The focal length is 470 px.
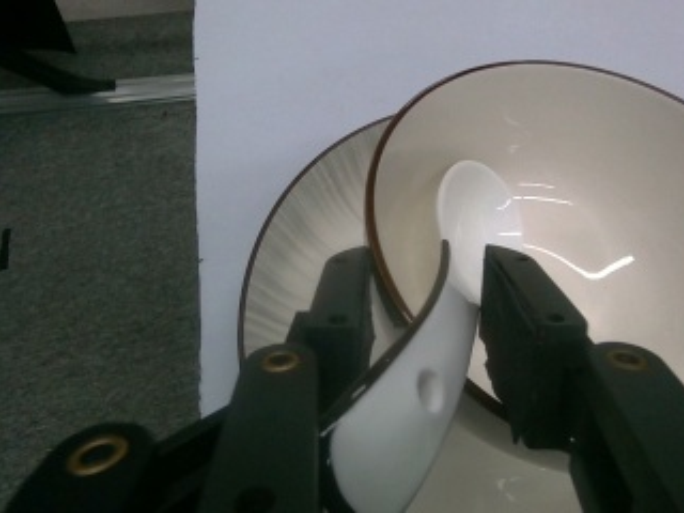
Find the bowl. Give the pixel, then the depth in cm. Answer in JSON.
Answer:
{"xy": [614, 246], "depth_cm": 17.2}

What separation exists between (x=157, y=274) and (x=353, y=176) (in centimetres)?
87.0

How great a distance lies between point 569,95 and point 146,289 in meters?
0.925

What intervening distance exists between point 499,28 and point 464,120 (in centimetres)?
14.7

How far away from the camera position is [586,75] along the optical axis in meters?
0.143

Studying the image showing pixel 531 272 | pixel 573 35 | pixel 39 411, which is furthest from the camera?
pixel 39 411

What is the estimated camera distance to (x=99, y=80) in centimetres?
119.4

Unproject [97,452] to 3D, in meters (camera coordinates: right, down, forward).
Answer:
(-0.031, 0.025, 0.062)

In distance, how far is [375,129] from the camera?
0.593 ft

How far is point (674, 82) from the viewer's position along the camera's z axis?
24.7cm

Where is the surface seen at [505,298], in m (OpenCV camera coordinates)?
(0.030, 0.008, 0.084)

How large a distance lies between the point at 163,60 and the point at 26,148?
40.5cm

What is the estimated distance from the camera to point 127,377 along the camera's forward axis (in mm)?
859

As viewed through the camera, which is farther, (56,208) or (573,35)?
(56,208)

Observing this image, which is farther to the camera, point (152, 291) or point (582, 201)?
point (152, 291)

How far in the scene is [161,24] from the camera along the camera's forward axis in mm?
1368

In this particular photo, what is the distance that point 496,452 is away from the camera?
0.467 feet

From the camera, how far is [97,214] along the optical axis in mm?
1034
